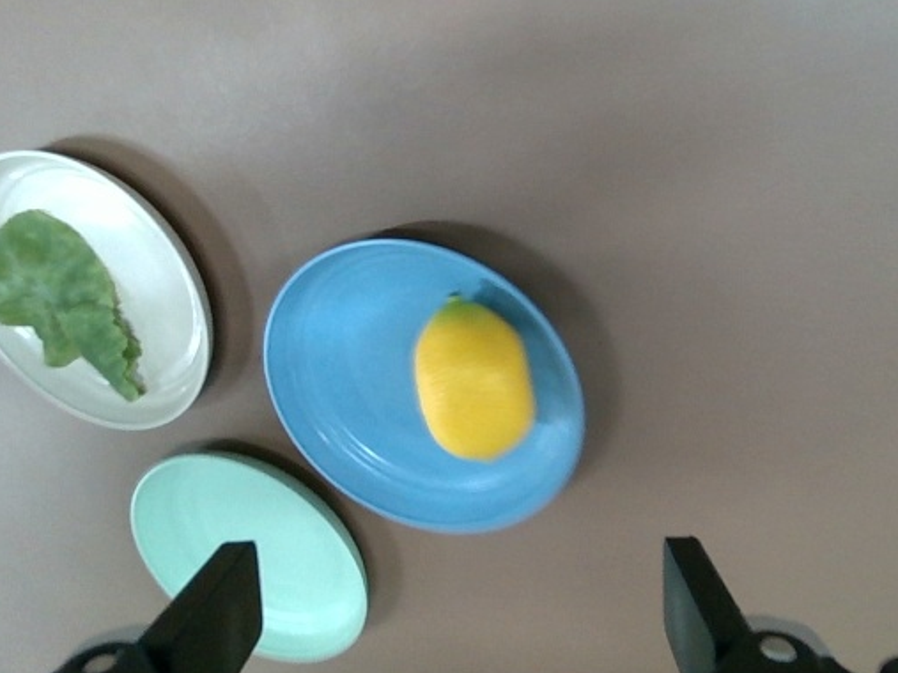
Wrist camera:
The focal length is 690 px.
How much is the width of the lemon seen at <472, 378>? Give it in inches.
2.3 in.
Which has the larger distance to the camera, the lettuce seen at <52, 296> or the lemon seen at <472, 378>?
The lettuce.
How long is the lemon seen at <472, 378> in actual size? Give it in inches.
3.4 in.
From the camera, how far is the blue plate seen at <344, 385>? Give it in inches.
17.1 in.
